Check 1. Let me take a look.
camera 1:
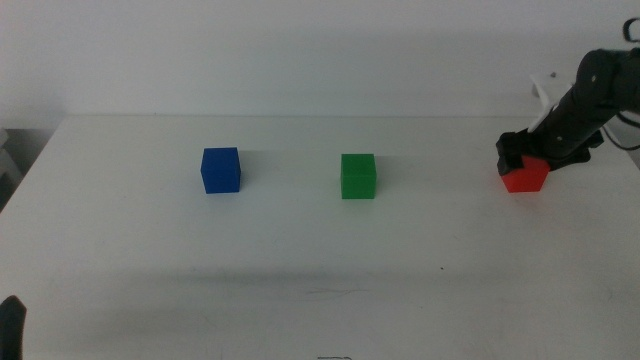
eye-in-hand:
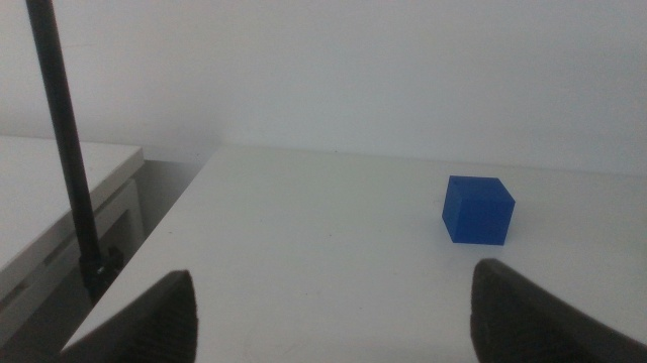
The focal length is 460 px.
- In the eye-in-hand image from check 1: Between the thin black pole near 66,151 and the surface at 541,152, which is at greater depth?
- The farther one is the surface at 541,152.
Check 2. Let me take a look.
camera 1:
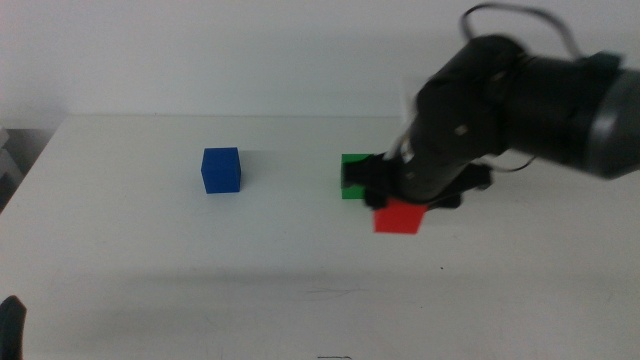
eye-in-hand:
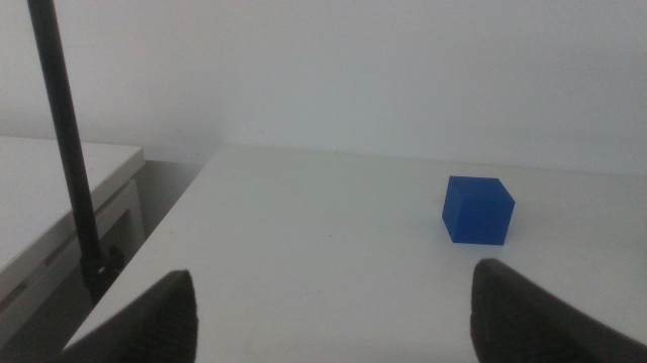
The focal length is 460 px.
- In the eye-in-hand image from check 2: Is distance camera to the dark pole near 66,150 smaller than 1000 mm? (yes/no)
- yes
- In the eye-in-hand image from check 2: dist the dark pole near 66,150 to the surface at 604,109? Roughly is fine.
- The distance is about 633 mm.
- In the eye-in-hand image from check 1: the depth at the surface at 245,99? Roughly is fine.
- Estimated at 636 mm.
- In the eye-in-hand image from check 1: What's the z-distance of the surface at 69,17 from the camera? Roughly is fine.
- About 599 mm.
